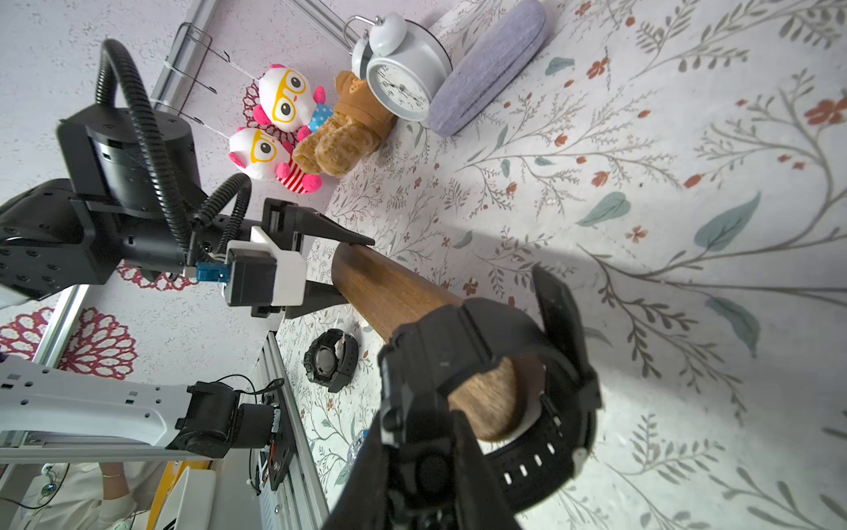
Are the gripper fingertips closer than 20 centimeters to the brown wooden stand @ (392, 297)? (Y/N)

Y.

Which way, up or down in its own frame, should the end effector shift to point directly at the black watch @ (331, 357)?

You'd move down.

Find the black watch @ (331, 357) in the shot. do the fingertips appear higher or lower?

The fingertips are lower in the shot.

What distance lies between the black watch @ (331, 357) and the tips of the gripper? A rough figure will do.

Around 36 centimeters to the black watch @ (331, 357).

